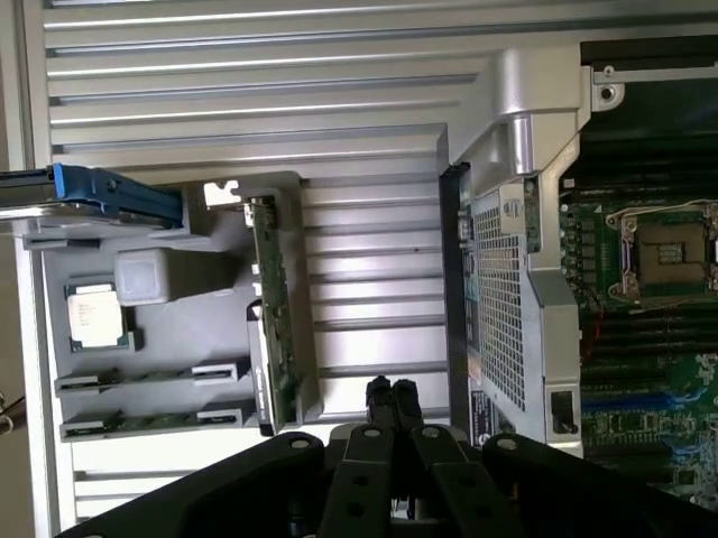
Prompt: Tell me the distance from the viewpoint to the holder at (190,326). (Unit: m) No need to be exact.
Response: 0.36 meters from the camera.

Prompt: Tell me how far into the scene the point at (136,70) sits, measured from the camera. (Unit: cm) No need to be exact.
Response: Looks like 37 centimeters.

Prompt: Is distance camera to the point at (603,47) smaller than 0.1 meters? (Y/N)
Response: N

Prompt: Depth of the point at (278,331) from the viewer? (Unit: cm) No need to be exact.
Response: 31 centimeters from the camera.

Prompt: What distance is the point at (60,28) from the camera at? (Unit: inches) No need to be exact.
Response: That's 15 inches.

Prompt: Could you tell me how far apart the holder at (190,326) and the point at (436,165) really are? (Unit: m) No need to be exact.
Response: roughly 0.24 meters

